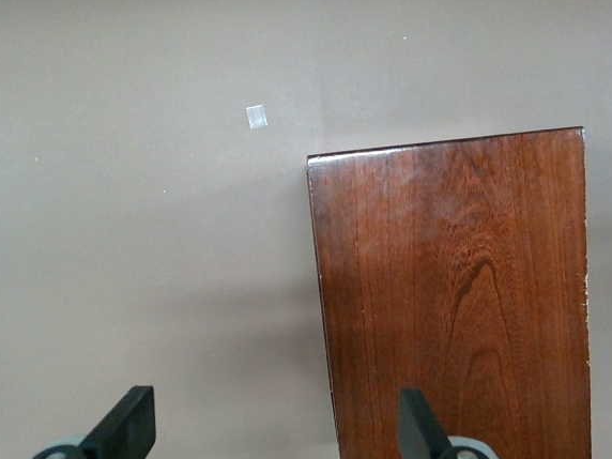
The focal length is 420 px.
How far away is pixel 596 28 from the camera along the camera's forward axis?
1.889 ft

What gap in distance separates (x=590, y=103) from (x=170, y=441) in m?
0.788

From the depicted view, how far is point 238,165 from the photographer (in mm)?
581

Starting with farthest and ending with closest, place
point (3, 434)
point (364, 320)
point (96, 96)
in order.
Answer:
point (3, 434)
point (96, 96)
point (364, 320)

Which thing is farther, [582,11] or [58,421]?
[58,421]

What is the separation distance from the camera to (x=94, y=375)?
1.986 ft

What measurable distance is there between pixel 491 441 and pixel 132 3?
0.678 m

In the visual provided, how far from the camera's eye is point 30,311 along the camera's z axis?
23.36 inches

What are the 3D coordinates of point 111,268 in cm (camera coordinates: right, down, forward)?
(-27.9, 5.6, 59.0)

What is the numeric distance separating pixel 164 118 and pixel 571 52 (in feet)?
1.872

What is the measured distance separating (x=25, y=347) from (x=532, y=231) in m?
0.682

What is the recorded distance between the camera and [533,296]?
1.295ft

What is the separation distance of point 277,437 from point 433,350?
0.345 meters

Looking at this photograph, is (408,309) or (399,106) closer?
(408,309)

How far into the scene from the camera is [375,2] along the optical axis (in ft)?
1.849

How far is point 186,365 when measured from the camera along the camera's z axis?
608 mm

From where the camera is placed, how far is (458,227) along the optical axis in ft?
1.267

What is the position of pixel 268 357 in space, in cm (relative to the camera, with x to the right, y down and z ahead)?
(-5.6, 19.1, 61.0)

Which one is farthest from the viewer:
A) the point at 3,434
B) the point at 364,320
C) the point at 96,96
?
the point at 3,434

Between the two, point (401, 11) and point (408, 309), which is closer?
point (408, 309)

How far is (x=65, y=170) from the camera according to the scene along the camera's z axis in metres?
0.574

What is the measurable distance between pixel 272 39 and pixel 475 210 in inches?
14.22

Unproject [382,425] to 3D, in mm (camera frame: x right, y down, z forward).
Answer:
(76, 194, 404)
